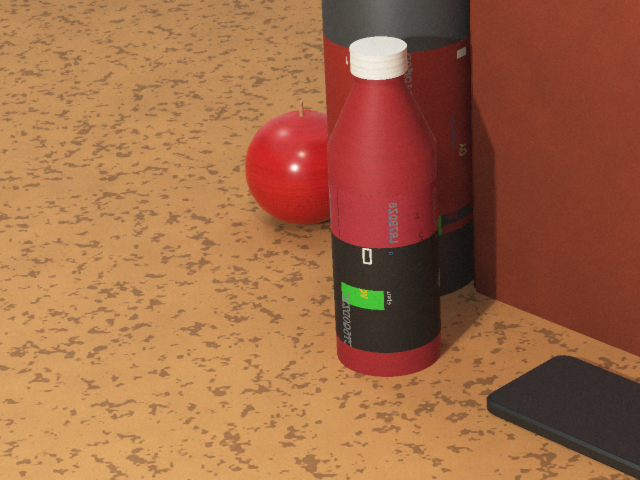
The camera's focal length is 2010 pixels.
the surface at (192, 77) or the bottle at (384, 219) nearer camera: The bottle at (384, 219)
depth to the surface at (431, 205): 107.7 cm
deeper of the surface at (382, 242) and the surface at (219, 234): The surface at (219, 234)
